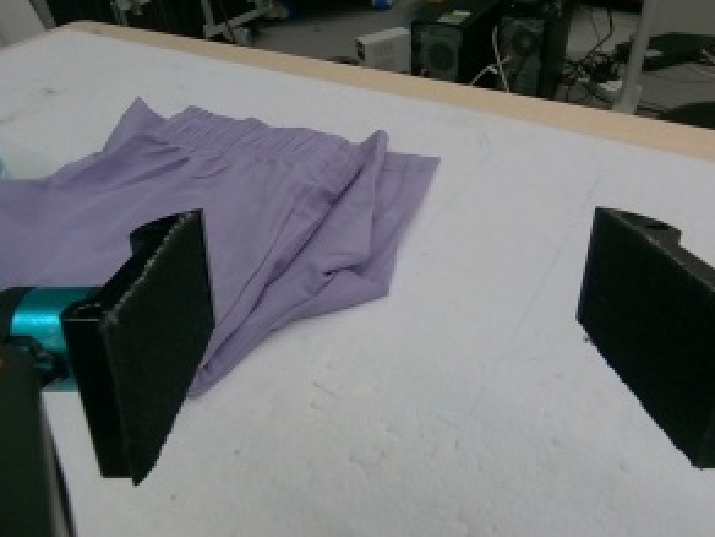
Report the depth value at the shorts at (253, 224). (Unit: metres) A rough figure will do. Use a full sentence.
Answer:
Looking through the camera, the shorts at (253, 224) is about 0.29 m away.
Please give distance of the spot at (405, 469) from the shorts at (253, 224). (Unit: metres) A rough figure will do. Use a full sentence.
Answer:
The spot at (405, 469) and the shorts at (253, 224) sit about 0.15 m from each other.
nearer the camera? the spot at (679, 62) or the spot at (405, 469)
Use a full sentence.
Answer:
In the comparison between the spot at (679, 62) and the spot at (405, 469), the closer to the camera is the spot at (405, 469).
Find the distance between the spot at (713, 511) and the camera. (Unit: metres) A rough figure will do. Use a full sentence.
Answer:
The camera sees the spot at (713, 511) at a depth of 0.18 m.
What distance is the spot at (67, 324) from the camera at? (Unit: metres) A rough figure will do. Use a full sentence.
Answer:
The camera sees the spot at (67, 324) at a depth of 0.07 m.
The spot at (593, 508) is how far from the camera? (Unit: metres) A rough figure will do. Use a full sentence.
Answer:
The depth of the spot at (593, 508) is 0.19 m.
